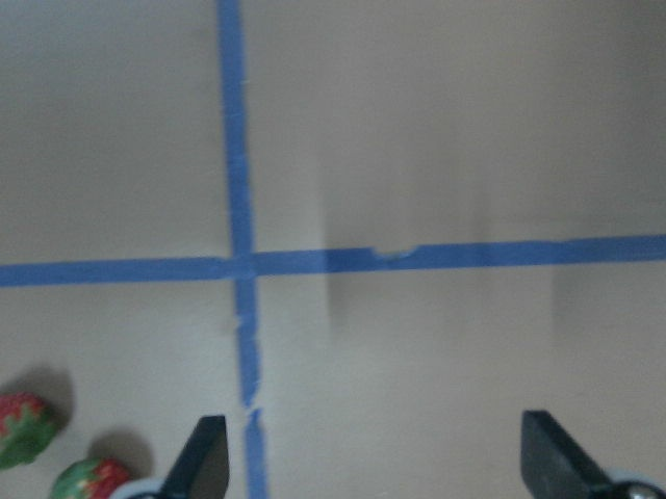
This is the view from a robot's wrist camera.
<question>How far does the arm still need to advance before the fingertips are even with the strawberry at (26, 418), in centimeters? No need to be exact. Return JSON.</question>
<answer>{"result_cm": 4}</answer>
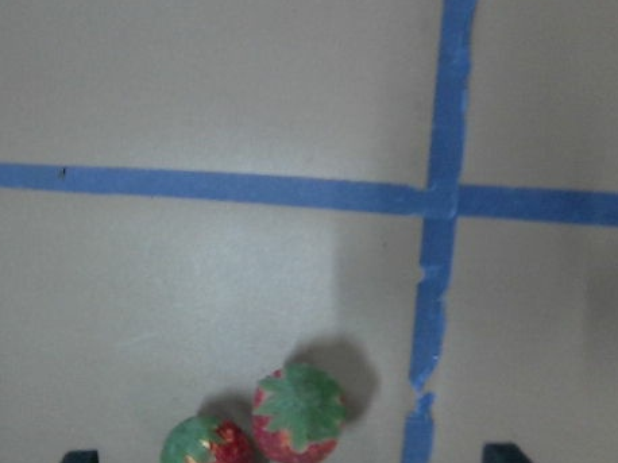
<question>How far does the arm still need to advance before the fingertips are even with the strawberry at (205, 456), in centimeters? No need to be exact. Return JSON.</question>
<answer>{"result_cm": 5}</answer>
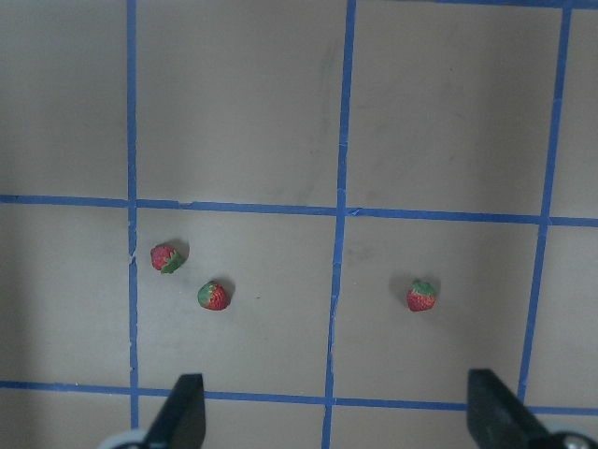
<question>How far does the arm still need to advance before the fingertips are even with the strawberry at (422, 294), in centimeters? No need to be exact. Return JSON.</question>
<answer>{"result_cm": 33}</answer>
